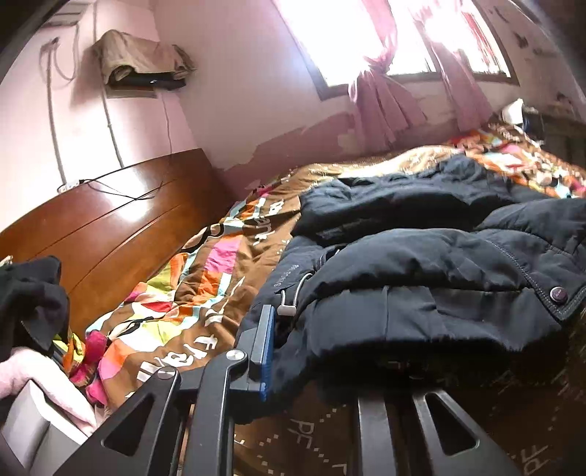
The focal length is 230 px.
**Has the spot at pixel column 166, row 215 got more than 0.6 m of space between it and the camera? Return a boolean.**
True

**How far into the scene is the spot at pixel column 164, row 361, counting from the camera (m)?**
0.274

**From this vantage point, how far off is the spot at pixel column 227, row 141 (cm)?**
140.9

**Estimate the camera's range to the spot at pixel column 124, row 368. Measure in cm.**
24.8

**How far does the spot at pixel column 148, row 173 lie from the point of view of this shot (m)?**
0.902

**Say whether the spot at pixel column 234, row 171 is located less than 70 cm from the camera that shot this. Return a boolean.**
False

